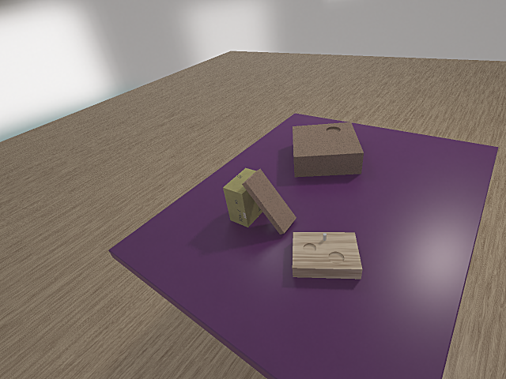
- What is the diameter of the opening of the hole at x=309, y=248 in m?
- 0.026 meters
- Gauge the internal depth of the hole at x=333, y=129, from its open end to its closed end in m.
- 0.008 meters
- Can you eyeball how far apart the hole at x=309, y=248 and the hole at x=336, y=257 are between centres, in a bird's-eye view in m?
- 0.054 meters
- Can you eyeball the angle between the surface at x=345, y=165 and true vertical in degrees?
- 0°
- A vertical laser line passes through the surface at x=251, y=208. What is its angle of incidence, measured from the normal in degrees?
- 90°
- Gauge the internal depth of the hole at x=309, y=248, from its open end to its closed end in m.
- 0.004 meters
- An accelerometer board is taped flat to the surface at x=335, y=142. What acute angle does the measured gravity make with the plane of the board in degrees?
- 90°
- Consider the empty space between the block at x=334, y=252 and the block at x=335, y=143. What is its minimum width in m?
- 0.245 meters
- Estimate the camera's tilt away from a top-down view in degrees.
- 53°
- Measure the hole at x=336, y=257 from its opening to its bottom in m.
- 0.004 meters
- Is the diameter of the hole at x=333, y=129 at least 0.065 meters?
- No
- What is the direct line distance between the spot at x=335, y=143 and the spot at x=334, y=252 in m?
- 0.366 meters
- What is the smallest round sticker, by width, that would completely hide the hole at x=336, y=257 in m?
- 0.029 meters
